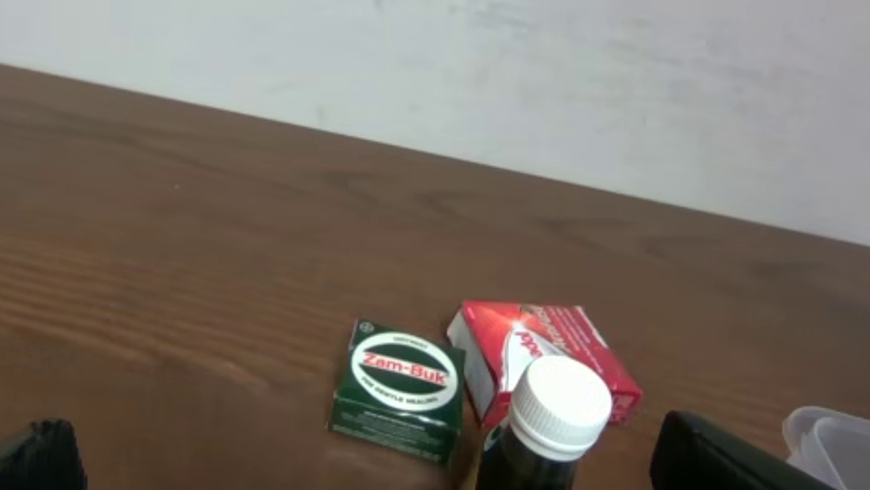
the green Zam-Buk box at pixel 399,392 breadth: 5.9 cm
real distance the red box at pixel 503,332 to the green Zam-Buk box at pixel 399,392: 7.6 cm
